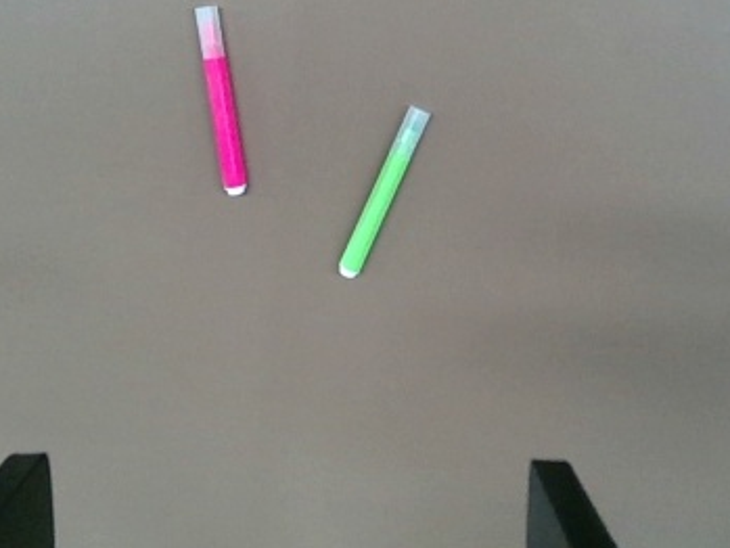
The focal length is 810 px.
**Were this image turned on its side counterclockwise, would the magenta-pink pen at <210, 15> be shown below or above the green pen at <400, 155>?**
below

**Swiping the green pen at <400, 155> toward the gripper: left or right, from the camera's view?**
left

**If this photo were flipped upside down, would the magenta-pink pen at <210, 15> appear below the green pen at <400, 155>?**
yes

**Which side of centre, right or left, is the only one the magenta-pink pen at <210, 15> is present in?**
left

